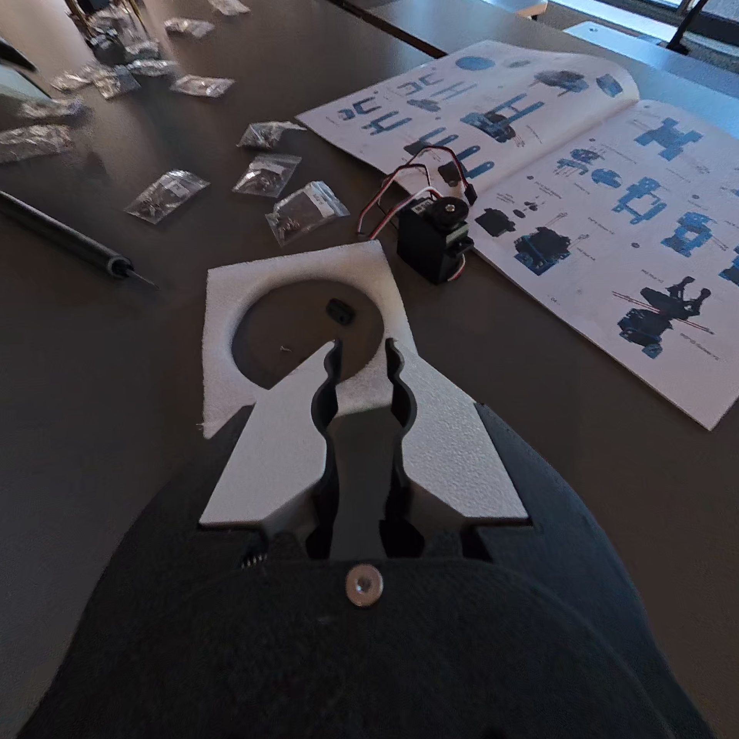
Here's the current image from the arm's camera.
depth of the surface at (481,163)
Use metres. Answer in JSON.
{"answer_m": 0.259}
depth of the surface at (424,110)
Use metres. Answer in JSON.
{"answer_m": 0.307}
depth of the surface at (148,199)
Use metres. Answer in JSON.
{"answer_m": 0.258}
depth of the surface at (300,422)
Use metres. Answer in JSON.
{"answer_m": 0.089}
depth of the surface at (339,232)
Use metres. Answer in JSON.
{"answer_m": 0.237}
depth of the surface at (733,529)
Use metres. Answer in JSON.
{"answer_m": 0.143}
